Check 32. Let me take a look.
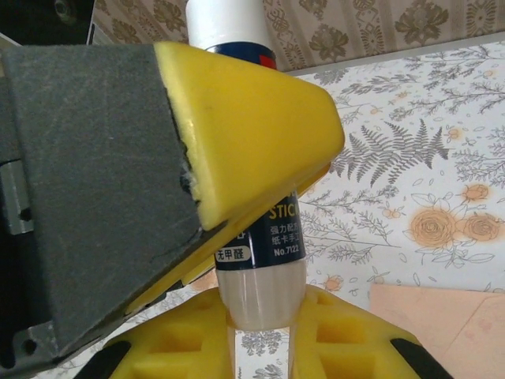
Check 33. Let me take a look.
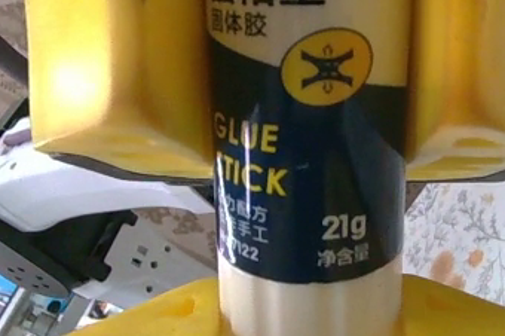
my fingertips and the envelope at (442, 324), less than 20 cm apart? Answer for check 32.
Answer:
No.
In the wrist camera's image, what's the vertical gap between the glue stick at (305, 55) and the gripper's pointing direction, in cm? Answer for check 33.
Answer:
Up 4.9 cm.
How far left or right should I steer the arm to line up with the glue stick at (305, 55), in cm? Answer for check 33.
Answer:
Left 0.1 cm.
